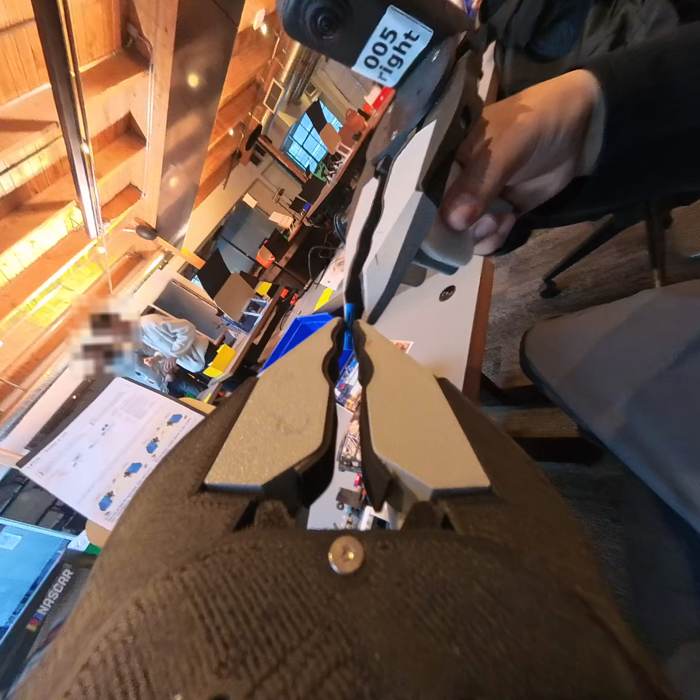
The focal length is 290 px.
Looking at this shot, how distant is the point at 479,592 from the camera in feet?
0.149

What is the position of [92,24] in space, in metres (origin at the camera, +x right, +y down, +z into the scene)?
(-2.611, -3.297, 2.972)

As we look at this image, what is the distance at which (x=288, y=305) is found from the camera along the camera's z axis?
244.0cm

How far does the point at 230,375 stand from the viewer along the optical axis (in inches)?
79.57

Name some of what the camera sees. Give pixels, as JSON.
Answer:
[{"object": "distant window", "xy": [308, 142]}, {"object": "wooden ceiling", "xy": [94, 125]}]

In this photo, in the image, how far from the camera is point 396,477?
0.221 ft

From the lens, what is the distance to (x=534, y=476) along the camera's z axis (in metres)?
0.066

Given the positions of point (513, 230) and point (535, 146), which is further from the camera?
point (513, 230)

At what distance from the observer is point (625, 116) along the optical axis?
6.48 inches

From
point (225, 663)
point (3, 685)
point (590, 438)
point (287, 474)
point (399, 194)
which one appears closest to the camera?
point (225, 663)

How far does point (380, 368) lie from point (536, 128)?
0.560 ft

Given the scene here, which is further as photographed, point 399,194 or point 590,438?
point 590,438

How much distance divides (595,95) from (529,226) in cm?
7.3

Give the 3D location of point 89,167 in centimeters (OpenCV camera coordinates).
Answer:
(-310.7, -217.7, 350.3)

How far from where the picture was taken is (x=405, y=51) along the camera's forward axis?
16.7 centimetres

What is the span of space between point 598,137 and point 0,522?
25.613 feet

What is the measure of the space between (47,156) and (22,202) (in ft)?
2.120

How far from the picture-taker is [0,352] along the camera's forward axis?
15.531 ft
